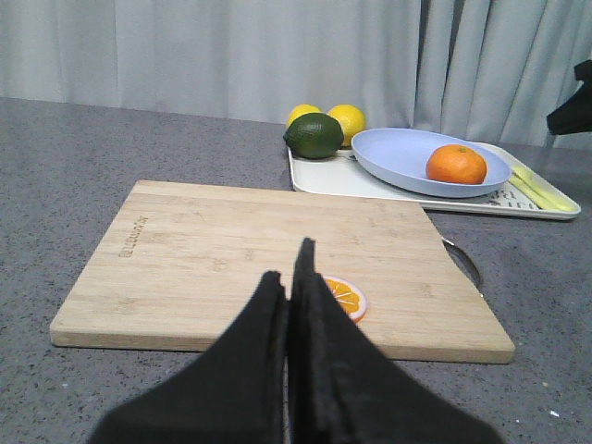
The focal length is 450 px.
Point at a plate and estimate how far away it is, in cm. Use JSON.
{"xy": [395, 154], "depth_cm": 73.2}
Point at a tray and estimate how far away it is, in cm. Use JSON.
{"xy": [338, 176], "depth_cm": 63.5}
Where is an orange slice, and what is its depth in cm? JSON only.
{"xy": [348, 295], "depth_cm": 36.3}
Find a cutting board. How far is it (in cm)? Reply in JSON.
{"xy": [179, 261], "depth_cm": 38.6}
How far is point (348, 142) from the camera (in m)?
0.725
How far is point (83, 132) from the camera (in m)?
0.679
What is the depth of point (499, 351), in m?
0.337
